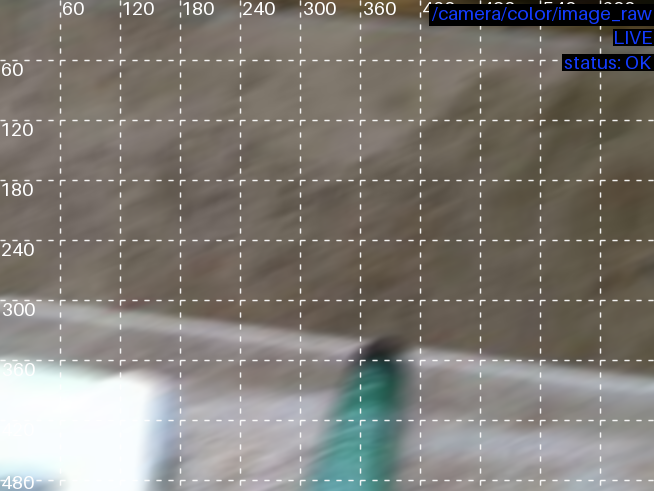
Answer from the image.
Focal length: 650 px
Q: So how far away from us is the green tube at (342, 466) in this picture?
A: ~8.7 inches
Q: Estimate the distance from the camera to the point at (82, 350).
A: ~12.4 inches
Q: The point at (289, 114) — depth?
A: ~12.4 inches
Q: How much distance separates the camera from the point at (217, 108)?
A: ~12.5 inches
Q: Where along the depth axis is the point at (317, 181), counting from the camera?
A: ~12.6 inches
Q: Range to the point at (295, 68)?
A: ~12.3 inches
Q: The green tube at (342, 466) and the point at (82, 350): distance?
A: ~6.2 inches
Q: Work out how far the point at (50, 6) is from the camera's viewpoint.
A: ~12.4 inches
